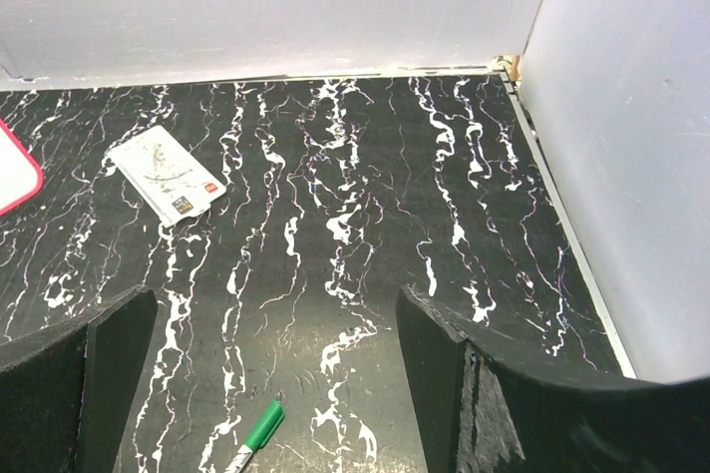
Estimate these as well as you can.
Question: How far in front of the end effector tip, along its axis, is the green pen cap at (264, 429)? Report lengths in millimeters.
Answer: approx. 25 millimeters

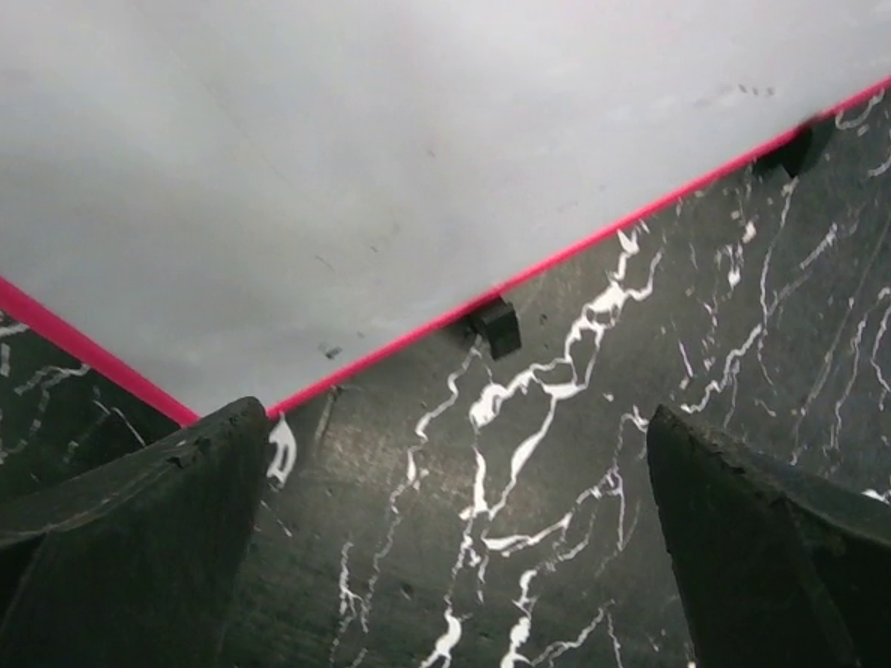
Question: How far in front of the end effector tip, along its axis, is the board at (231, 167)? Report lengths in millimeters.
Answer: approx. 32 millimeters

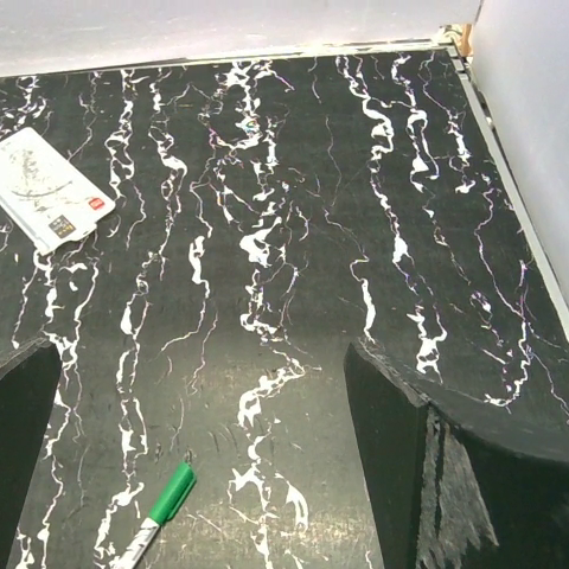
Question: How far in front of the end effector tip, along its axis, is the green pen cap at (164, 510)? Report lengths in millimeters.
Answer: approx. 22 millimeters

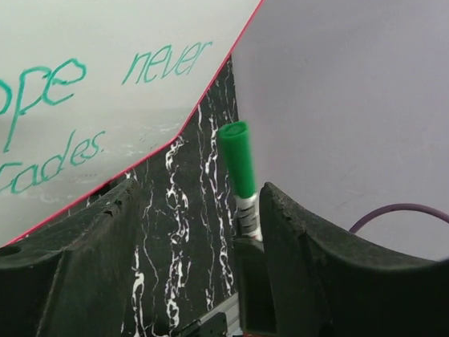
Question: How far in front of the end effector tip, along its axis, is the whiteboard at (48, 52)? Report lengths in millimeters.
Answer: approx. 73 millimeters

